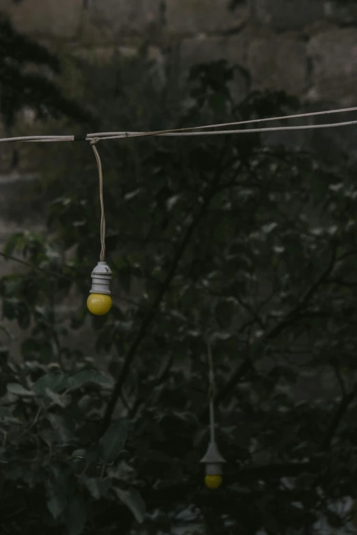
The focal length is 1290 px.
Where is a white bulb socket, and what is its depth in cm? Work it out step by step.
Pixel: (101, 279)
Edges: (100, 293), (102, 262)
Apparent size = √((102 - 100)² + (293 - 262)²) = 31 px
True size ≈ 5.7 cm
Depth = focal length · true size / apparent size = 1290 · 5.7 / 31 = 237.2 cm
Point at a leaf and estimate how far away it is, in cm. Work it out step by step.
Pixel: (58, 492)
Edges: (55, 518), (57, 467)
Apparent size = √((57 - 55)² + (518 - 467)²) = 51 px
True size ≈ 10.0 cm
Depth = focal length · true size / apparent size = 1290 · 10.0 / 51 = 252.9 cm
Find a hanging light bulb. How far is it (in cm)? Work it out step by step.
Pixel: (102, 268)
Edges: (96, 139), (100, 314)
Apparent size = √((100 - 96)² + (314 - 139)²) = 175 px
True size ≈ 31.8 cm
Depth = focal length · true size / apparent size = 1290 · 31.8 / 175 = 234.4 cm
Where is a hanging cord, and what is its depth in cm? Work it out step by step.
Pixel: (101, 198)
Edges: (96, 138), (104, 259)
Apparent size = √((104 - 96)² + (259 - 138)²) = 121 px
True size ≈ 21.5 cm
Depth = focal length · true size / apparent size = 1290 · 21.5 / 121 = 229.2 cm
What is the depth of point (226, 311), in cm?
347.7
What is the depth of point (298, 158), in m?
3.226
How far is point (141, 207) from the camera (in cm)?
329.2
